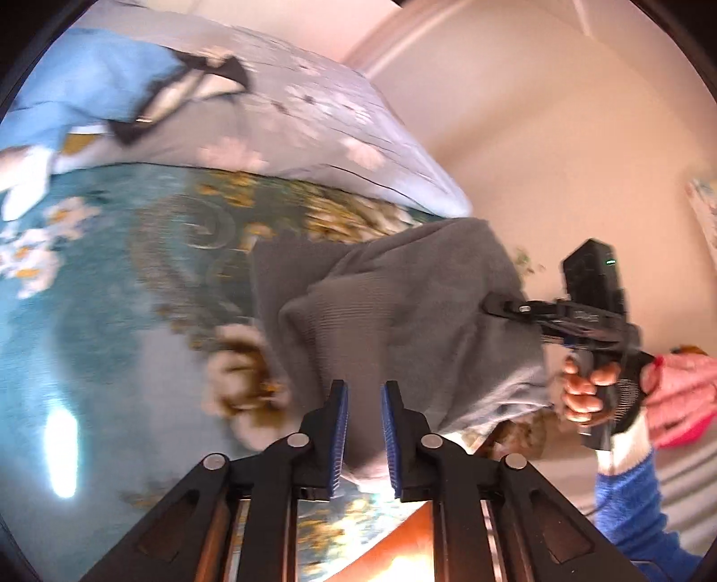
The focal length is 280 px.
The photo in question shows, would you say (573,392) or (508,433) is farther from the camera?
(508,433)

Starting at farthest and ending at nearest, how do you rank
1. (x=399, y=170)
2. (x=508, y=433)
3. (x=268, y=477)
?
(x=508, y=433) > (x=399, y=170) > (x=268, y=477)

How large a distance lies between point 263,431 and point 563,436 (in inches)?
80.24

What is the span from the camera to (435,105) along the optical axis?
1678 mm

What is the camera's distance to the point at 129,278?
0.241m

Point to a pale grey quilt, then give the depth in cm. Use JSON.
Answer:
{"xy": [323, 121], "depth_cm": 52.0}

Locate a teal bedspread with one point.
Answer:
[112, 314]

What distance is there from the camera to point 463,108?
61.25 inches

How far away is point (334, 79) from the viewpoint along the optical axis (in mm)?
747

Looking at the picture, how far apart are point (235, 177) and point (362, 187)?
0.281m

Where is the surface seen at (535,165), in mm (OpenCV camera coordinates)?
(1163, -1020, 1388)

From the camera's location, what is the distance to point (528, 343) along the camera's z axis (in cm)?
20.4

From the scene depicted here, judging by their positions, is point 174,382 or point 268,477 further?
point 174,382

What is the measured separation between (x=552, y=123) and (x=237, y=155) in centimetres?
200.3

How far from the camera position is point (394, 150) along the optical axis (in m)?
0.692

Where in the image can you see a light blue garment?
(85, 85)

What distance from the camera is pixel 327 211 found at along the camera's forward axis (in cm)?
50.4

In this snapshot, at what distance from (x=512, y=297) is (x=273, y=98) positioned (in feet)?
1.963

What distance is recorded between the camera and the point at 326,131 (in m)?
0.503

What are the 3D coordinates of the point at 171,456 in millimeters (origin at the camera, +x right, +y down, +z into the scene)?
(-199, 145, 211)
